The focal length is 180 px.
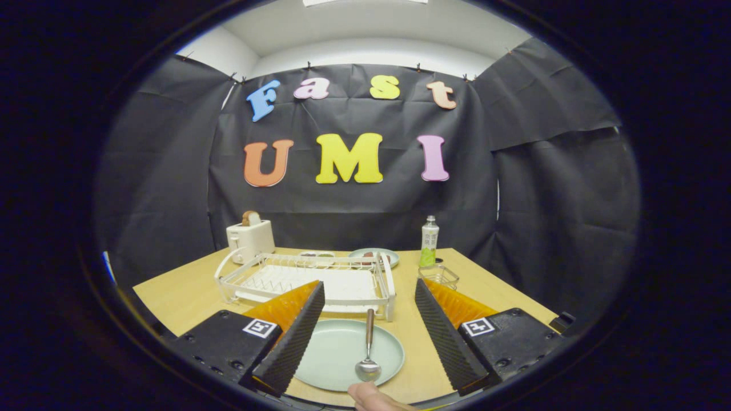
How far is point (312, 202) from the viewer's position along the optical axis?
90.2 centimetres

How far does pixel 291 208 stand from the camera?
0.888m

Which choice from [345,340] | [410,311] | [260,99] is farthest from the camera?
[260,99]

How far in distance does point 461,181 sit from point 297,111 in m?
1.031

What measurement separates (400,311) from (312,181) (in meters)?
0.787

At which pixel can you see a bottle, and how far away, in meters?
(429, 242), 0.587 meters

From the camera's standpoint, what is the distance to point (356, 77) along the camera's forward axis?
0.873m

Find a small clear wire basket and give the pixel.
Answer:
[438, 275]

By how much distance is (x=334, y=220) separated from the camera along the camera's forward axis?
917mm

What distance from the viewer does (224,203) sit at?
0.814 m

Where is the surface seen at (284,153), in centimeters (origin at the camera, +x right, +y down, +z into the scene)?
(-45.6, -34.1, 85.9)

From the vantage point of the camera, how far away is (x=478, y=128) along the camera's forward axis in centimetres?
89.6

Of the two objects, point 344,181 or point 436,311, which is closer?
point 436,311

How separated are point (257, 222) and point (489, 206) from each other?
1160 millimetres

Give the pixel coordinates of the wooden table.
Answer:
(183, 294)

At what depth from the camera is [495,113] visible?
77.5cm

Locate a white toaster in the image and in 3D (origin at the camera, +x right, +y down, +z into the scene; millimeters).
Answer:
(250, 239), at (-415, 117, 529)

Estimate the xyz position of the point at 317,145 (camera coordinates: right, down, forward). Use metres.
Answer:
(-0.279, -0.387, 0.889)

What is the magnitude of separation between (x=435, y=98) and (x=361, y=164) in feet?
2.299

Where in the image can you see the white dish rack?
(305, 279)

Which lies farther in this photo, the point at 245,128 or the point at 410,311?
the point at 245,128

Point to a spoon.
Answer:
(369, 351)

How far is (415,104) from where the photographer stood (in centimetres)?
90.9
